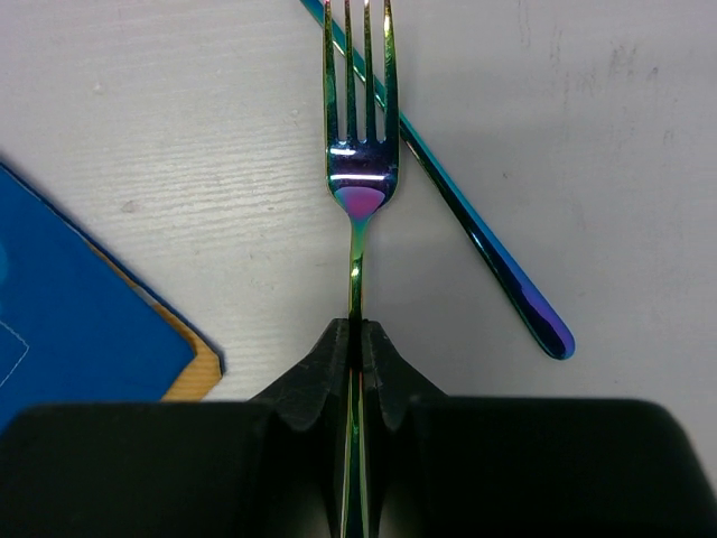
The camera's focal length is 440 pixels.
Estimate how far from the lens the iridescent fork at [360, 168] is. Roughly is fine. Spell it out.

One hundred thirty-eight millimetres

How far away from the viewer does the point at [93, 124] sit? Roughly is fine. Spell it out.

One hundred forty-three millimetres

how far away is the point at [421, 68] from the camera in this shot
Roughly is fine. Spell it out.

One hundred forty-two millimetres

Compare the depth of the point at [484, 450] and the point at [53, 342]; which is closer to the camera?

The point at [484, 450]

